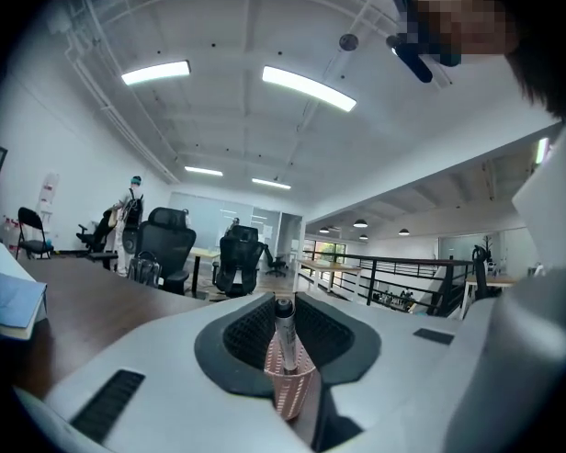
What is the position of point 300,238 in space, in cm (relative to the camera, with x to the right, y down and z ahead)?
(71.1, 47.6, 545.7)

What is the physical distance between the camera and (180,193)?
447.5 cm

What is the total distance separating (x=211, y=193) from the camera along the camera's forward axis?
482.9 centimetres

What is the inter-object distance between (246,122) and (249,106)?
505mm

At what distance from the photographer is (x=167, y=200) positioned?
430.7 cm

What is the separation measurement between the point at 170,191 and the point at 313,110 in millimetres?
5436

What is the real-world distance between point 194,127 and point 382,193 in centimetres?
496.4

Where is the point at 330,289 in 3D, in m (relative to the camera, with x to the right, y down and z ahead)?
(1.196, 1.613, 3.245)

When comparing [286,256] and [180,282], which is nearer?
[180,282]

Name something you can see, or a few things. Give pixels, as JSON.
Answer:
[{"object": "pen", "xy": [283, 333]}]

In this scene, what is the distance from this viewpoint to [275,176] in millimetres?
5266

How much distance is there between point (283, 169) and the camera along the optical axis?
4.676 meters

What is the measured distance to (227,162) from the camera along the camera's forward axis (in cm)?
445.1

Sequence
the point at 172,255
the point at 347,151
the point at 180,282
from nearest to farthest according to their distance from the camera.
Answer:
the point at 180,282 < the point at 172,255 < the point at 347,151

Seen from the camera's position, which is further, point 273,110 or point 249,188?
point 249,188

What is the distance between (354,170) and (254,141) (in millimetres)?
2863

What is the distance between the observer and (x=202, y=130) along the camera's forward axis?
3.131m

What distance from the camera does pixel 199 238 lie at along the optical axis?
443.4 cm
